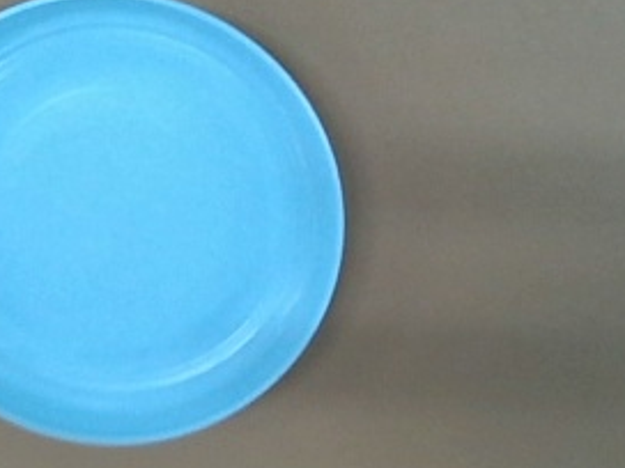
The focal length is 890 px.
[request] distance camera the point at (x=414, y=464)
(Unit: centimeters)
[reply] 43.7
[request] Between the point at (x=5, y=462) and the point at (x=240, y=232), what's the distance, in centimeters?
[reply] 16.1
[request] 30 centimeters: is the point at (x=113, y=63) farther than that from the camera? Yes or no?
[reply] Yes
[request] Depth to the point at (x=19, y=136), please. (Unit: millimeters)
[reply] 373
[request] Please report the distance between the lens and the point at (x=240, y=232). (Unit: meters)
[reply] 0.394
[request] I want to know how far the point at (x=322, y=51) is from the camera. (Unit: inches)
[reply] 15.2
